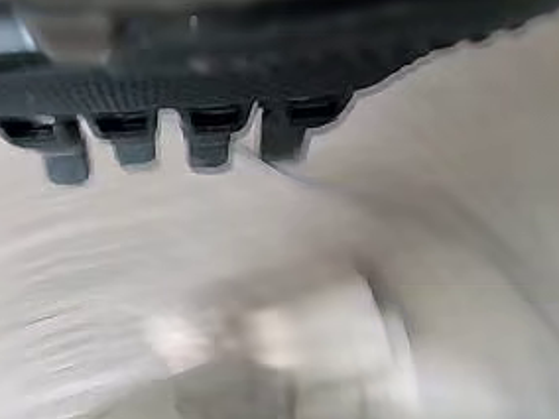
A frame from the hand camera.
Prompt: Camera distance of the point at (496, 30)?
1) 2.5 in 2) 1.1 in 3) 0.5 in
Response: 1) 2.5 in

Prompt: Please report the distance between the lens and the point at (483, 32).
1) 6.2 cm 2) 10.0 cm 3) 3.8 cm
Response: 1) 6.2 cm

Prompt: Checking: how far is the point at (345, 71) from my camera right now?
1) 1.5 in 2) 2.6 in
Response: 2) 2.6 in

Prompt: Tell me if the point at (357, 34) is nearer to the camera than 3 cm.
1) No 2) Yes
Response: 1) No

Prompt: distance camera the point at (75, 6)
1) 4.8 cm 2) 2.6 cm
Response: 1) 4.8 cm

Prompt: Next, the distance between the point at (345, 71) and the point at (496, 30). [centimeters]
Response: 1.4 cm

